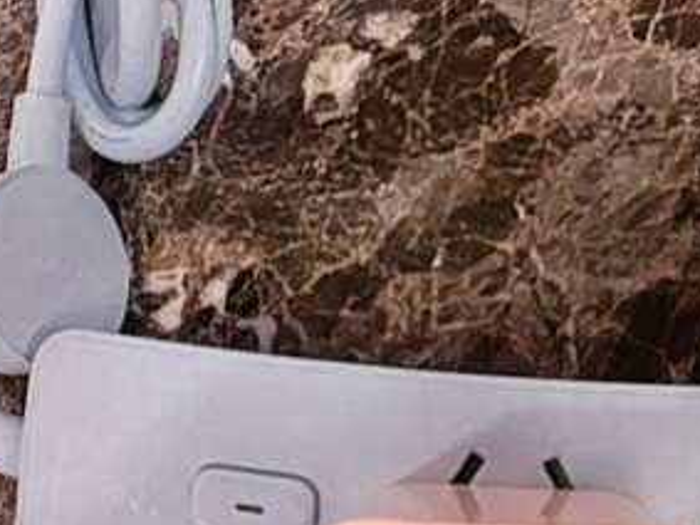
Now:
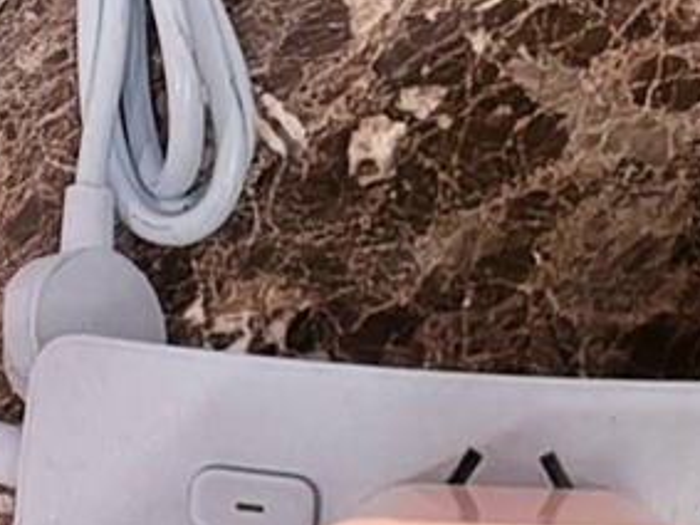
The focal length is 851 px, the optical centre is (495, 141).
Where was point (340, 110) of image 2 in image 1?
[295, 37]
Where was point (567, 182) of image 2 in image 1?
[556, 124]
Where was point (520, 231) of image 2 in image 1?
[501, 180]
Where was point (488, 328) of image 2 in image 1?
[462, 292]
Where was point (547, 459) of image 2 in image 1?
[550, 463]
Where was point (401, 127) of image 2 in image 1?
[366, 58]
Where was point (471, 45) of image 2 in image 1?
out of view
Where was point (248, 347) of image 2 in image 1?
[186, 314]
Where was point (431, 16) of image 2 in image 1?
out of view
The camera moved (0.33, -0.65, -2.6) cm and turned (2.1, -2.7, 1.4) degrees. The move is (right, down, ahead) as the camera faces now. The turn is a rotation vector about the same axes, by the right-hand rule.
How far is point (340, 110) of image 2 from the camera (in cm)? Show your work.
Match in image 1: (295, 37)
Lens distortion: small
Corrected for the turn = (295, 37) rotated by (-2.1, 2.7, -1.4) degrees = (335, 74)
Shift in y = 74 - 110 = -36 px
Pixels from centre = 74 - 141 = -67 px
Depth = (focal length * move down - pixels from centre * move ahead) / shift = (851 * (-0.65) - (-67) * (-2.6)) / (-36) = (-553.15 - 174.2) / (-36) = -727.35 / (-36) = 20.2 cm
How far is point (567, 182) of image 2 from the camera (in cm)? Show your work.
Match in image 1: (556, 124)
Lens distortion: small
Corrected for the turn = (556, 124) rotated by (-2.1, 2.7, -1.4) degrees = (596, 153)
Shift in x = 596 - 567 = 29 px
Pixels from centre = 596 - 495 = 101 px
Depth = (focal length * move right - pixels from centre * move ahead) / shift = (851 * 0.33 - 101 * (-2.6)) / 29 = (280.83 - (-262.6)) / 29 = 543.43 / 29 = 18.7 cm
